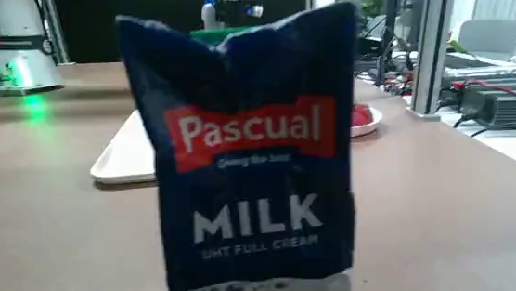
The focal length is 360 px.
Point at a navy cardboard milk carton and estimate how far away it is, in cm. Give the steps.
Pixel: (251, 191)
Opposite edges: (160, 214), (352, 202)
Apparent size = sqrt((352 - 160)**2 + (214 - 202)**2) = 192 px
True size ~ 6.5 cm
Depth = focal length * true size / apparent size = 360 * 6.5 / 192 = 12.2 cm
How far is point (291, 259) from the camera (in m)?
0.129
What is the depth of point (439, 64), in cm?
68.0
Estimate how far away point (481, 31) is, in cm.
276.3
